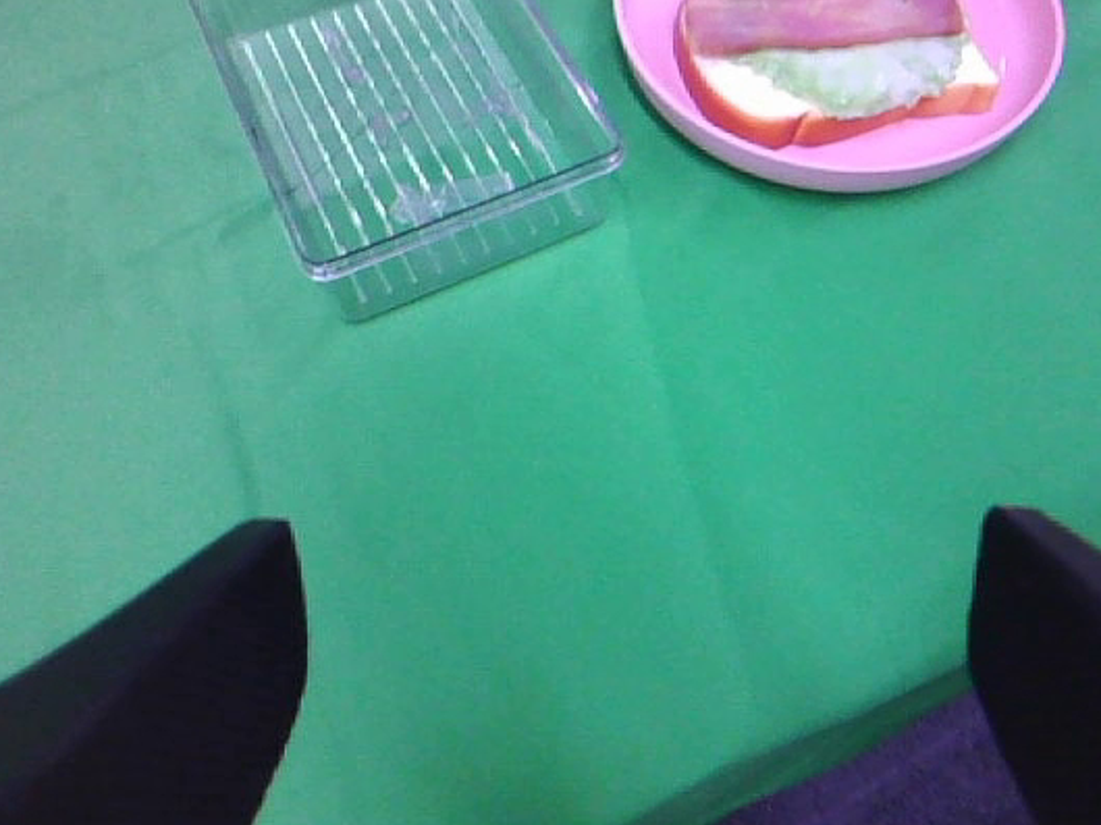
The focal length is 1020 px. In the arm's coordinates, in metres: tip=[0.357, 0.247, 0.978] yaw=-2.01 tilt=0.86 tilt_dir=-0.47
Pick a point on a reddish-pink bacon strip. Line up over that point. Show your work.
Reddish-pink bacon strip: pixel (869, 7)
Spot straight below the gripper: (592, 770)
Offset right in the image ≈ 0.121 m
Offset up in the image ≈ 0.324 m
Image right, in the arm's axes = (cos(yaw), sin(yaw)) = (cos(-2.01), sin(-2.01)) = (-0.425, -0.905)
Image up, in the arm's axes = (-sin(yaw), cos(yaw)) = (0.905, -0.425)
Move = offset right × image right + offset up × image up = 0.121 × (-0.425, -0.905) + 0.324 × (0.905, -0.425) = (0.242, -0.247) m
Goal = tip + move = (0.357, 0.247) + (0.242, -0.247) = (0.599, 0.000) m
Distance to move = √(0.242² + (-0.247)²) = 0.346 m
Already lined up (within 0.02 m)? 0.346 ≥ 0.02, so no
